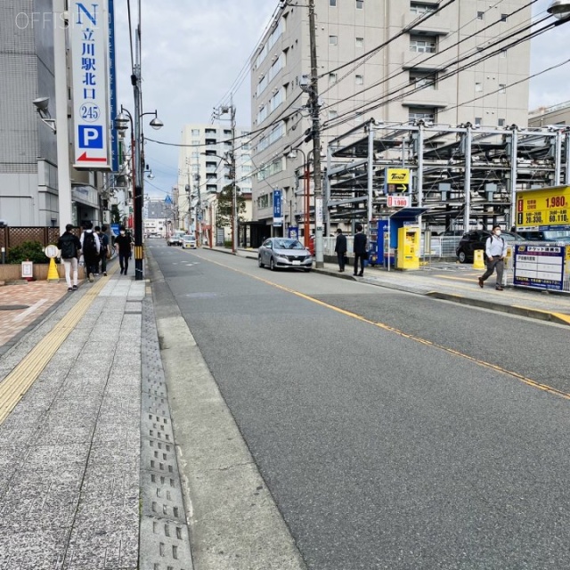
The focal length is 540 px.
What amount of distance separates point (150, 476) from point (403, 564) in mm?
1835

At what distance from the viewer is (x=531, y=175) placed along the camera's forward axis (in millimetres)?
37531

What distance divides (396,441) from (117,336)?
548 centimetres

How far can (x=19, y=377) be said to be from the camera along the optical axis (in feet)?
19.9

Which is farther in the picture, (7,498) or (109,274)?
(109,274)

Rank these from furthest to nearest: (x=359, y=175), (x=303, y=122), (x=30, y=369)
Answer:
(x=303, y=122), (x=359, y=175), (x=30, y=369)

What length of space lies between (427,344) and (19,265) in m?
13.6

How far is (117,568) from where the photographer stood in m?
2.63

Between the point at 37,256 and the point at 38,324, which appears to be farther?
the point at 37,256

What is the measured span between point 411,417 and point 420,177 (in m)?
27.1

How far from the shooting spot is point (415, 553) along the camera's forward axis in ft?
9.55

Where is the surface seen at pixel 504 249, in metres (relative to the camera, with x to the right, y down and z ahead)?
(6.08, -0.97, 15.02)

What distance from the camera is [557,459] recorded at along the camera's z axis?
4066mm

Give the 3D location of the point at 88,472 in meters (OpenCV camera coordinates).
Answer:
(-1.34, 1.28, 3.71)

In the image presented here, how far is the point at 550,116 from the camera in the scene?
65.8m

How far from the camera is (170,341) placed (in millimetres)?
8820

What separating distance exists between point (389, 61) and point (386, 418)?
53.4 meters

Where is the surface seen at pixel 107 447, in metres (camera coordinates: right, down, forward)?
(-1.36, 1.25, 4.17)

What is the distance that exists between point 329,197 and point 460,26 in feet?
97.1

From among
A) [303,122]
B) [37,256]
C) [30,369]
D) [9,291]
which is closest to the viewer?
[30,369]

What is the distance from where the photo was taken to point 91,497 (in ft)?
11.0

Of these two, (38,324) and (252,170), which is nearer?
(38,324)

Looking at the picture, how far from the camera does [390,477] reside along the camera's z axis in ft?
12.4
